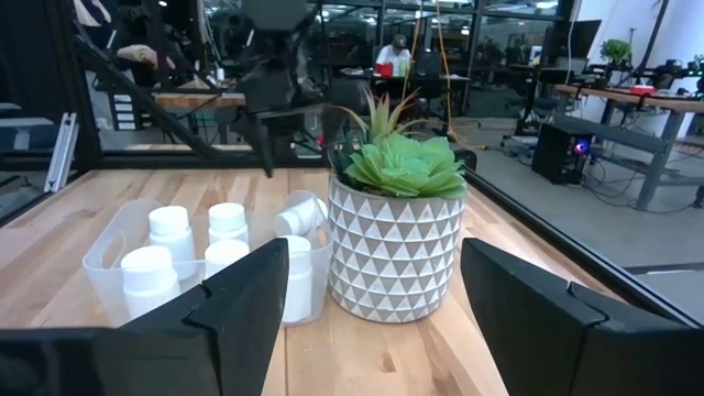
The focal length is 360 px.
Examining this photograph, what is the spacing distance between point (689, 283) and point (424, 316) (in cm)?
253.4

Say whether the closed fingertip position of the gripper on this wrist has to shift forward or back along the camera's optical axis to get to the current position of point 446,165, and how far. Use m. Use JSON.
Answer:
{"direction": "forward", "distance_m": 0.205}

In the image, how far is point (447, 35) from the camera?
13.296 ft

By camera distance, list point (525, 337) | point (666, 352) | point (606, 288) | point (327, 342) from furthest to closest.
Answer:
point (606, 288) > point (327, 342) > point (525, 337) > point (666, 352)

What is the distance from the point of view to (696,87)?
282.9 cm

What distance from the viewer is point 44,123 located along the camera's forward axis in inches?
25.75

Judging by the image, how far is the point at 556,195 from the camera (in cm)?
312.1

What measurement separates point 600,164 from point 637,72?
884mm

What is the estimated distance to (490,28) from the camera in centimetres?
408.2

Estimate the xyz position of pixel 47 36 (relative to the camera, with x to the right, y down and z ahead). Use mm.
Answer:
(-506, -267, 591)

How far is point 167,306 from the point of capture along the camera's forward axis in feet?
0.21

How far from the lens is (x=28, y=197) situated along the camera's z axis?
1.839ft

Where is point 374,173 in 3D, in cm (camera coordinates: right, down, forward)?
(2.0, -1.9, 29.8)

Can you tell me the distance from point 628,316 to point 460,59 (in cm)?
457.7

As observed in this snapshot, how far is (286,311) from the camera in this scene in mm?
317

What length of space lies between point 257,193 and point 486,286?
569 mm

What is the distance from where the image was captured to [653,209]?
2961mm

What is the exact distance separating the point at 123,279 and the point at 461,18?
4.51 m

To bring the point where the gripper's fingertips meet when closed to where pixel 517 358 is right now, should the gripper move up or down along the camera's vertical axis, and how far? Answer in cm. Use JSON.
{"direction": "down", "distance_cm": 1.7}

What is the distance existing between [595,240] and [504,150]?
195.5cm

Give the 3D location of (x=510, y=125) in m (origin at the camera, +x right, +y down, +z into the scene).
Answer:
(2.128, -0.934, 4.711)

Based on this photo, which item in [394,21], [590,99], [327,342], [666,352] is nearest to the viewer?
[666,352]

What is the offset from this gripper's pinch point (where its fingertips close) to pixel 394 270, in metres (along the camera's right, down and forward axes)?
(0.028, 0.046, 0.205)

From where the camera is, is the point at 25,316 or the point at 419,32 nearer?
the point at 25,316

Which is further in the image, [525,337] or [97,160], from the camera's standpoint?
[97,160]

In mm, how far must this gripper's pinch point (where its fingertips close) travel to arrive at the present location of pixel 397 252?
202
